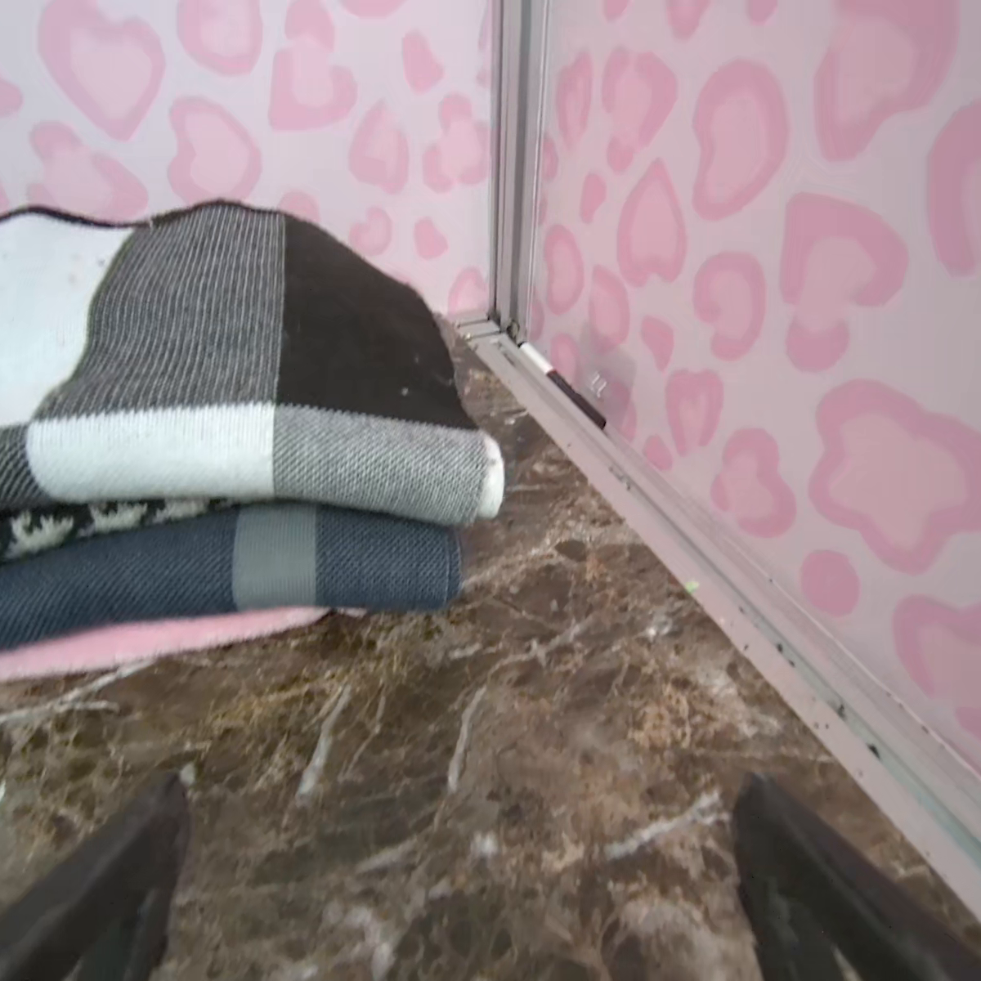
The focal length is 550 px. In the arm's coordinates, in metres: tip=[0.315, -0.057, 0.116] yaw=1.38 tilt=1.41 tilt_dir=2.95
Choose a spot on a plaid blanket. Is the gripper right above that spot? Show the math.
Plaid blanket: pixel (86, 382)
Going straight down, the gripper lands: below the picture
Gap right in the picture ≈ -0.135 m
Gap up in the picture ≈ 0.133 m
Picture right, in the arm's axes = (cos(yaw), sin(yaw)) = (cos(1.38), sin(1.38)) = (0.190, 0.982)
Picture up, in the arm's axes = (-sin(yaw), cos(yaw)) = (-0.982, 0.190)
Move = gap right × picture right + gap up × picture up = -0.135 × (0.190, 0.982) + 0.133 × (-0.982, 0.190) = (-0.156, -0.107) m
New position = tip + move = (0.315, -0.057) + (-0.156, -0.107) = (0.159, -0.164) m
Distance to move = √((-0.156)² + (-0.107)²) = 0.189 m
Lined up (within 0.02 m)? 0.189 ≥ 0.02, so no
